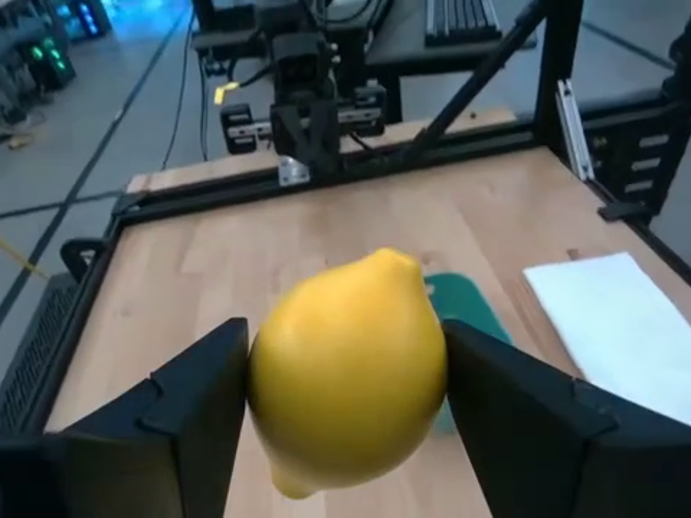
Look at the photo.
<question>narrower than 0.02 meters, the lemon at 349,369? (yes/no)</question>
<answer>No</answer>
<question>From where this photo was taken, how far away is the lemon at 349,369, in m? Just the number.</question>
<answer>0.083</answer>
